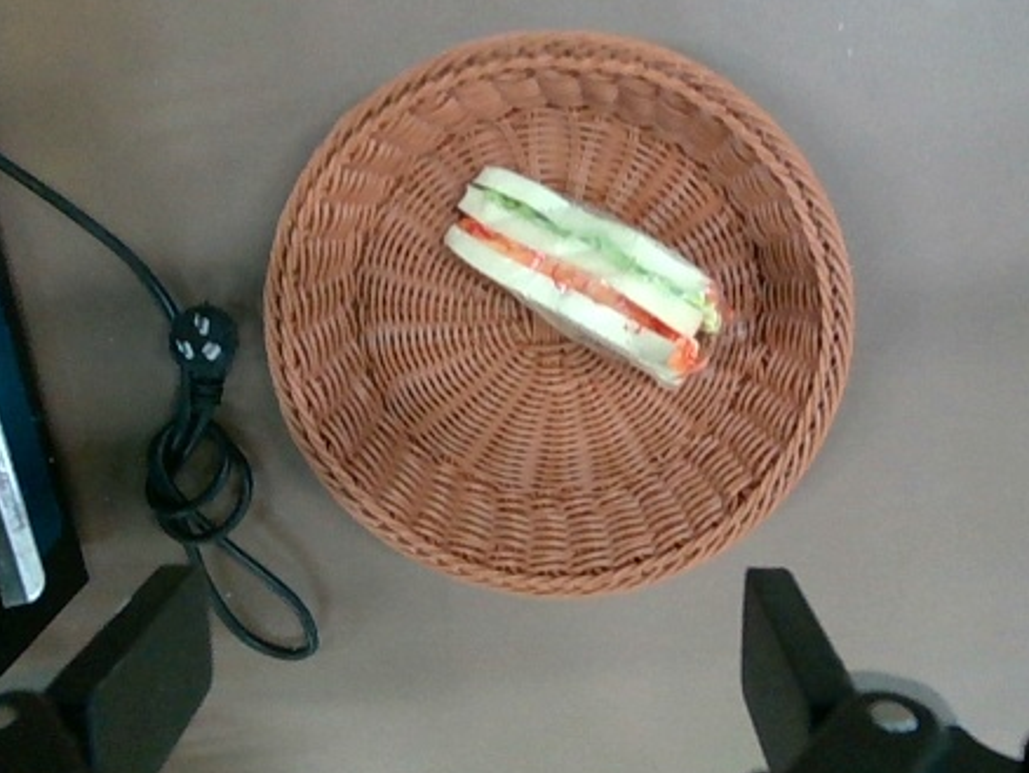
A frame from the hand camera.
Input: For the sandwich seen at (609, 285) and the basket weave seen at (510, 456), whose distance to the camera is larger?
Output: basket weave
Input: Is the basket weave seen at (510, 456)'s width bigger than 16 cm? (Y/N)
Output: Y
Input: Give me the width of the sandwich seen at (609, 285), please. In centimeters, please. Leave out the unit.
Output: 5.3
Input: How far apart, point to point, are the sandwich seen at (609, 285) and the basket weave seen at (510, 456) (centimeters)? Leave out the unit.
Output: 16.1
